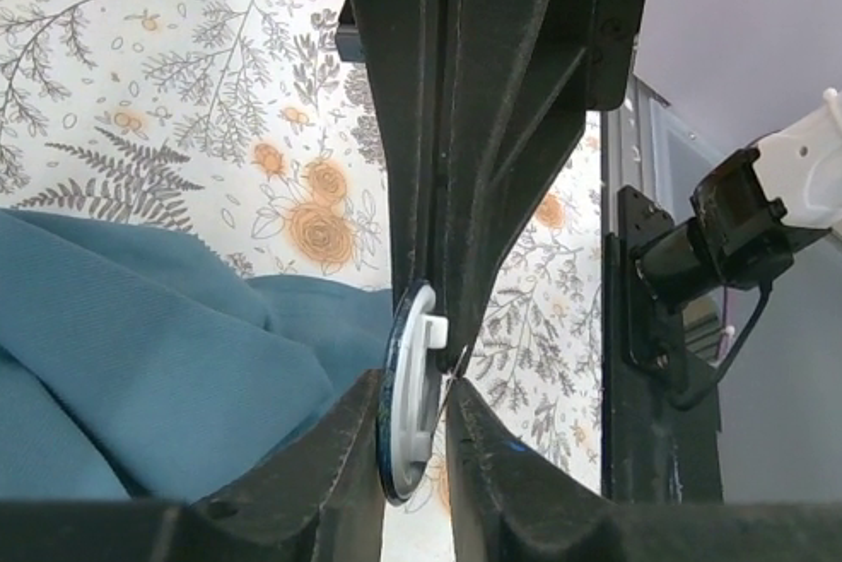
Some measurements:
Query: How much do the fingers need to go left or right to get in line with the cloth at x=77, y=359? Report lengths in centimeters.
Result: 12.4 cm left
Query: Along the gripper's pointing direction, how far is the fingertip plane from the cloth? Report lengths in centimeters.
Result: 5.7 cm
